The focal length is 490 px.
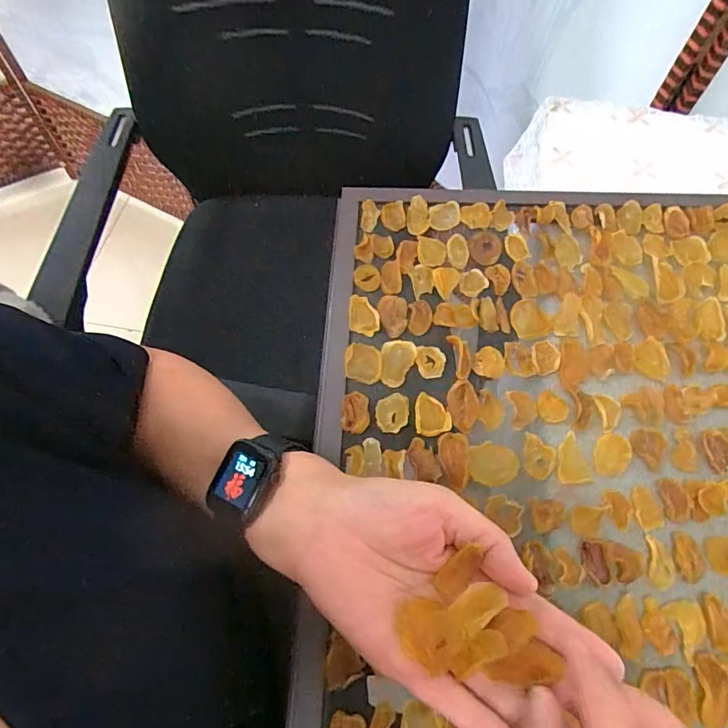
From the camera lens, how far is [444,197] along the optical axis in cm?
45.1

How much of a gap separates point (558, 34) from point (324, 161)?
434 millimetres

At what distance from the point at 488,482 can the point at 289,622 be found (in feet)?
0.558

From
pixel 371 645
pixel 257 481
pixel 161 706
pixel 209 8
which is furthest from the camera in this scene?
pixel 209 8

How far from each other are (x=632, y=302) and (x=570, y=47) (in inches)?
21.47

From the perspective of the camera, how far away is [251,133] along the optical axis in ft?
2.951

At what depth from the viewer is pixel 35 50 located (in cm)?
106.0

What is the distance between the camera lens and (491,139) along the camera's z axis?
0.911 metres

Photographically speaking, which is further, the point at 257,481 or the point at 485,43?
the point at 485,43

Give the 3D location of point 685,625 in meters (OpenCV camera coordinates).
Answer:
(0.197, 0.160, 0.299)

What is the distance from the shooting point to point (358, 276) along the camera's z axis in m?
0.411

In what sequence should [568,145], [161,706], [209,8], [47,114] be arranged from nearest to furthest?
[161,706] < [568,145] < [209,8] < [47,114]

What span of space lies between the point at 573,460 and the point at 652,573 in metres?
0.083

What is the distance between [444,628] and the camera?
9.25 inches

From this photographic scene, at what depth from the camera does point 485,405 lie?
0.364 meters

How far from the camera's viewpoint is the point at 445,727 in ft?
0.886

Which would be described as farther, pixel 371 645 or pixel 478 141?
pixel 478 141

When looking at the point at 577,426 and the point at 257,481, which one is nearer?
the point at 257,481

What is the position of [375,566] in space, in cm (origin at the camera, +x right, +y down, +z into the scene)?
(0.6, 10.1, 24.4)

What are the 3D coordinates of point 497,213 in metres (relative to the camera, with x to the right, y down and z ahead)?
(0.121, -0.137, 0.443)

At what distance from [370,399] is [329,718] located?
0.635 feet

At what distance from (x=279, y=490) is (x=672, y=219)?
411 mm

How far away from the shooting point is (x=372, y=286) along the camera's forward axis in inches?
16.21
